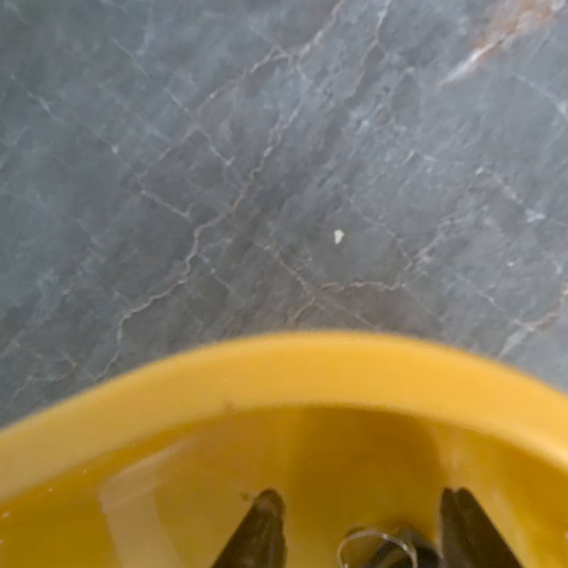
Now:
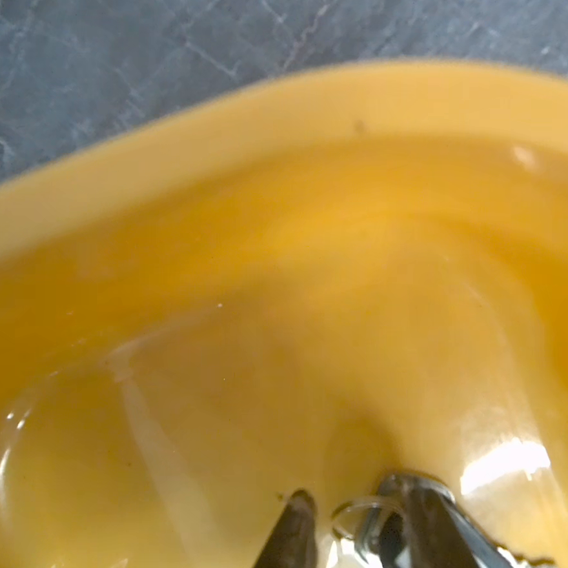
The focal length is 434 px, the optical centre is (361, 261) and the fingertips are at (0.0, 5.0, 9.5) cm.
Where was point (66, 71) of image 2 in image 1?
[30, 226]
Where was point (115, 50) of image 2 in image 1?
[75, 203]
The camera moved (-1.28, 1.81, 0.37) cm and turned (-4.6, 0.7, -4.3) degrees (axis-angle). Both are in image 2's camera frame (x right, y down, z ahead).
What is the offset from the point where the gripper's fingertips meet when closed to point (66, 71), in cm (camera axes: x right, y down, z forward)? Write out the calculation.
In image 1: (30, 226)
Lens distortion: small, but non-square pixels can throw off triangulation
Depth ~ 9.9 cm
Right of the camera ~ -6.8 cm
Down from the camera ~ -4.1 cm
Offset = (right, down, depth) - fingertips = (-6.8, -4.1, 9.9) - (0.0, 5.0, 9.5) = (-6.8, -9.1, 0.4) cm
Between the fingers? no
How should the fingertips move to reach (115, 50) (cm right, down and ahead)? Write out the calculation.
In image 1: (75, 203)
Lens distortion: small, but non-square pixels can throw off triangulation
Depth ~ 9.8 cm
Right of the camera ~ -5.6 cm
Down from the camera ~ -4.5 cm
Offset = (right, down, depth) - fingertips = (-5.6, -4.5, 9.8) - (0.0, 5.0, 9.5) = (-5.6, -9.5, 0.3) cm
Between the fingers? no
